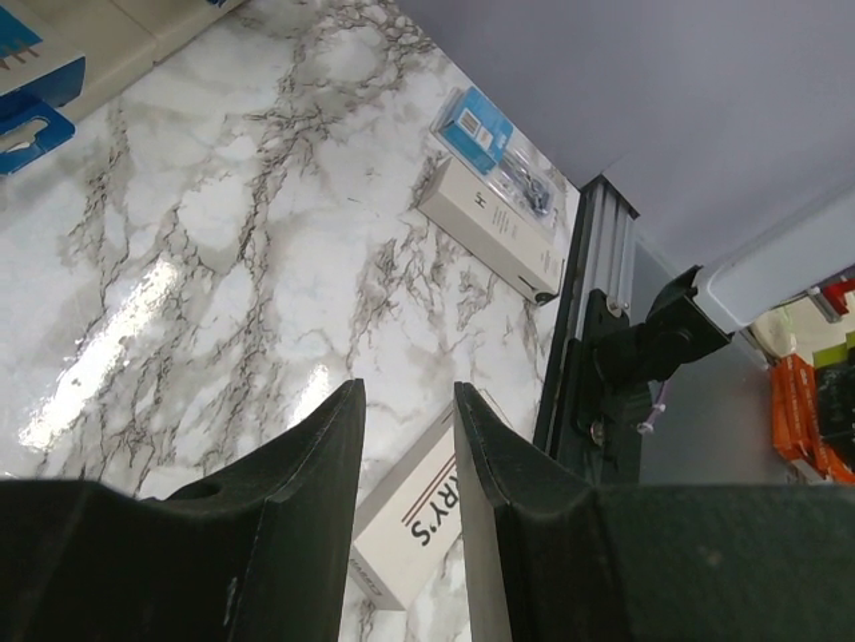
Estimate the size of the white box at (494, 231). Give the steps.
Actual size ≈ 17.2 cm
Opposite edges: (432, 180), (560, 286)
Apparent size = √((560 − 432)² + (286 − 180)²) = 166 px
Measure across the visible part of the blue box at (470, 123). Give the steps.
Actual size ≈ 7.5 cm
Opposite edges: (453, 105), (502, 155)
Apparent size = √((502 − 453)² + (155 − 105)²) = 70 px
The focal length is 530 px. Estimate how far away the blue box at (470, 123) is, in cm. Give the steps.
Depth = focal length × actual size ÷ apparent size = 530 × 7.5 ÷ 70 = 56.8 cm
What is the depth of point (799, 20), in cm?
56.5
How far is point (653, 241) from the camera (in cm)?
81.2
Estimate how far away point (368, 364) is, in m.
0.404
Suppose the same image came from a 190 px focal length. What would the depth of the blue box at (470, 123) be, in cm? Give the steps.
Depth = focal length × actual size ÷ apparent size = 190 × 7.5 ÷ 70 = 20.4 cm
